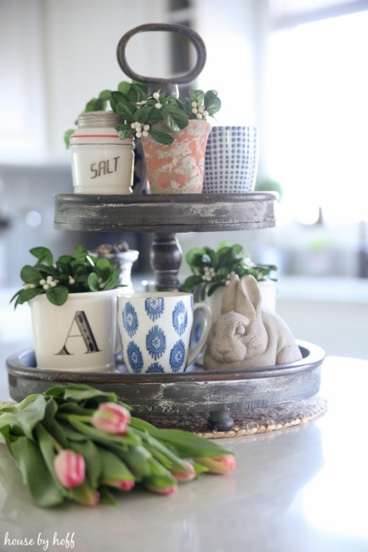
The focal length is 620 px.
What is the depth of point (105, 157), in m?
0.88
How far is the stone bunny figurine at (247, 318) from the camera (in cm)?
87.6
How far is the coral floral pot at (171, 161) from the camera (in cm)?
86.1
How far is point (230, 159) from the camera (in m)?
0.91
